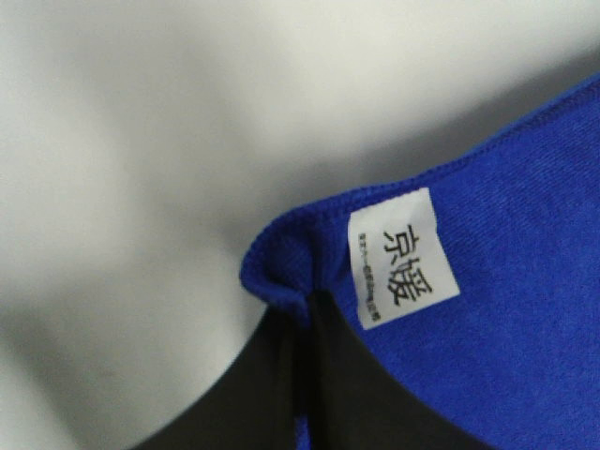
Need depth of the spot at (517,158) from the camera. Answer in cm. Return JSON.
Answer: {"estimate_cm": 15}
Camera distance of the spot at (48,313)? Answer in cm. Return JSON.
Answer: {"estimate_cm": 15}
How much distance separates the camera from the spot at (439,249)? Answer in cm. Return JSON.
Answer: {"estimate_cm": 15}
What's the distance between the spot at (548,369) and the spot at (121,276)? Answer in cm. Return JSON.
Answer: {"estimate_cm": 16}
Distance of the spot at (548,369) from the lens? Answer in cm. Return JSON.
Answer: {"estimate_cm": 17}
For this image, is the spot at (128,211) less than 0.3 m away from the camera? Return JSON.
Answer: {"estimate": true}
